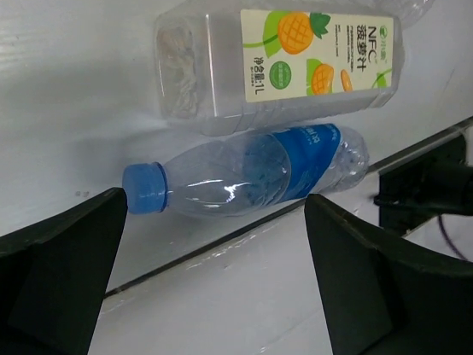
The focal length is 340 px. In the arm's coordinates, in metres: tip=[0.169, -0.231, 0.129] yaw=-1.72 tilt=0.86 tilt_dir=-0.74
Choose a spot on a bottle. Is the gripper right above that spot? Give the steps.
Bottle: at (242, 64)
Spot straight below the gripper: (154, 167)
Error right in the picture ≈ 0.040 m
Error up in the picture ≈ 0.062 m
Picture right, in the arm's axes = (cos(yaw), sin(yaw)) = (cos(-1.72), sin(-1.72)) = (-0.149, -0.989)
Picture up, in the arm's axes = (-sin(yaw), cos(yaw)) = (0.989, -0.149)
Move = error right · picture right + error up · picture up = 0.040 · (-0.149, -0.989) + 0.062 · (0.989, -0.149) = (0.055, -0.049) m
New position = tip + move = (0.169, -0.231) + (0.055, -0.049) = (0.224, -0.280) m
Length of the move = √(0.055² + (-0.049)²) = 0.074 m
Lined up (within 0.02 m)? 0.074 ≥ 0.02, so no
